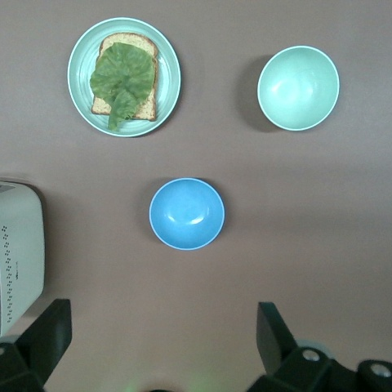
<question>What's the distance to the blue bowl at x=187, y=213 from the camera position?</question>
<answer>Roughly 24.2 inches.</answer>
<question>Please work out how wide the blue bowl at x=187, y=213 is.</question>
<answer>Maybe 5.6 inches.</answer>
